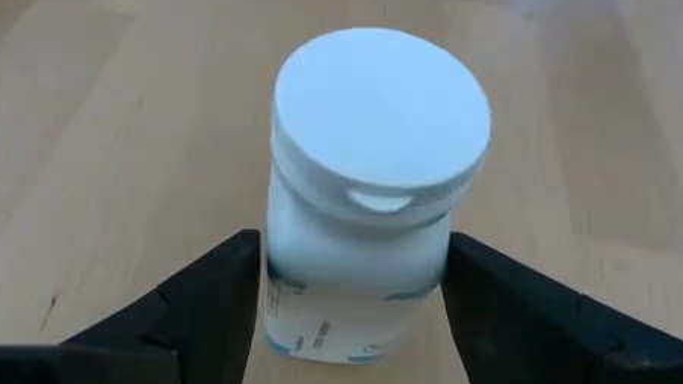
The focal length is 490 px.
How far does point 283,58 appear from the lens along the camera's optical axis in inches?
8.24

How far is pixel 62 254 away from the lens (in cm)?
14.7

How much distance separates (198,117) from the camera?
185mm

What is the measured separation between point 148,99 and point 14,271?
3.11 inches

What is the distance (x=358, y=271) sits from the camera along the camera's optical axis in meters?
0.093

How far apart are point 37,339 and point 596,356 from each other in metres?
0.139

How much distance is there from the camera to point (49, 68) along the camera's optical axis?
18.8 cm

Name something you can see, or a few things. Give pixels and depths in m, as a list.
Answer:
- cap (383,105): 0.085 m

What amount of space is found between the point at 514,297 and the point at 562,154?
14.0 cm

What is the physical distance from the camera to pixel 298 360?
14.1cm

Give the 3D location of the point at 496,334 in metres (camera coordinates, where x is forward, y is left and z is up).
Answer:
(0.083, -0.025, -0.024)

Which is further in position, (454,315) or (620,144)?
(620,144)

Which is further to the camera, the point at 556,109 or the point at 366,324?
the point at 556,109

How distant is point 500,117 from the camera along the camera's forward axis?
20.6cm

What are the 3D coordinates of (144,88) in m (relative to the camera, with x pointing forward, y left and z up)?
(0.189, 0.079, 0.041)

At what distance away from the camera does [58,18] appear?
0.672 ft

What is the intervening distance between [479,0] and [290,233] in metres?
0.207

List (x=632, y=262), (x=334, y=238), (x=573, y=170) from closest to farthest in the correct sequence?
(x=334, y=238), (x=632, y=262), (x=573, y=170)
